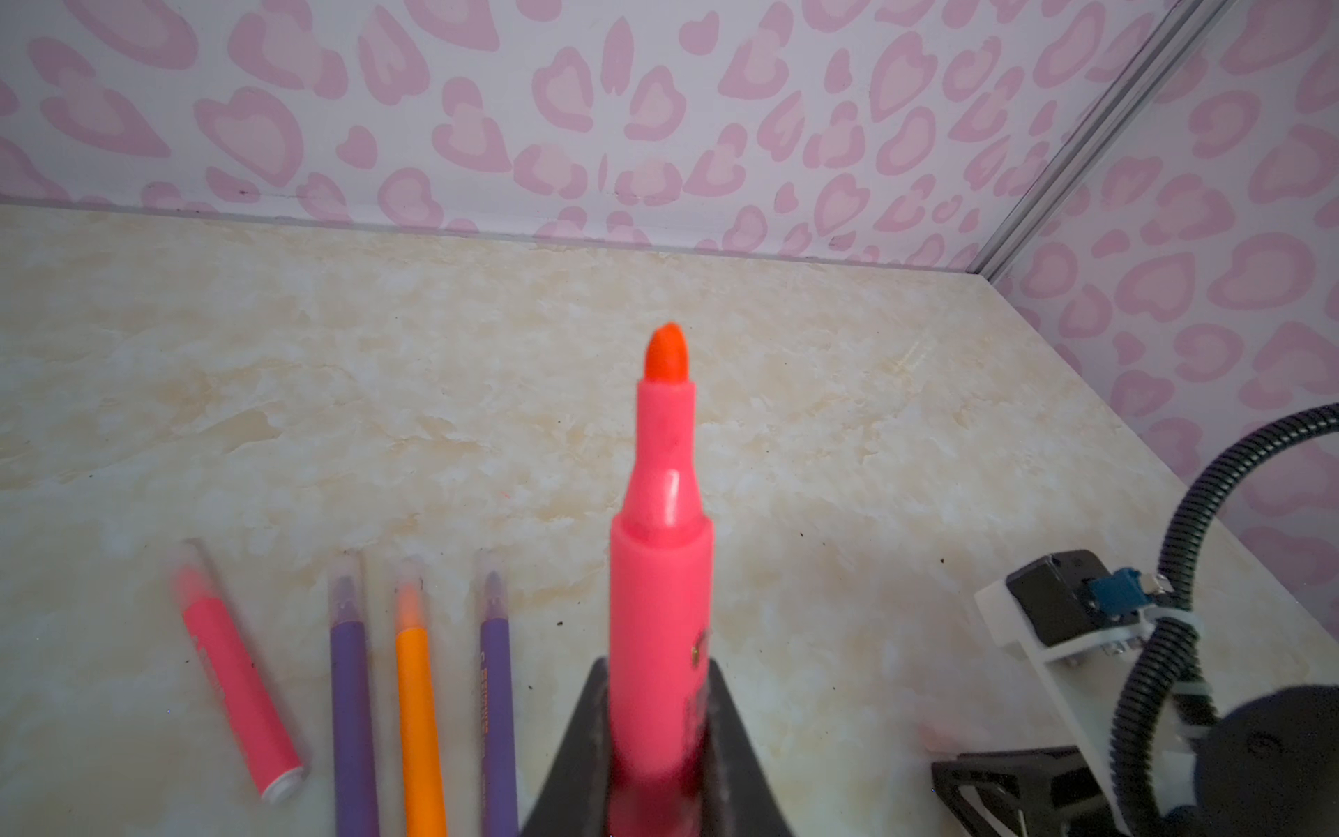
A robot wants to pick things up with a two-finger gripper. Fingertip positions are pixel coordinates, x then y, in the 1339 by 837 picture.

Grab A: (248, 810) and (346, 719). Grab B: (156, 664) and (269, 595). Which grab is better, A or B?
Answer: B

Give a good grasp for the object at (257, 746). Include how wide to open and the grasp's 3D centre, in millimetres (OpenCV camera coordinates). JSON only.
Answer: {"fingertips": [[186, 697], [277, 637]], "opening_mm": 37, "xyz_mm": [-201, 112, 225]}

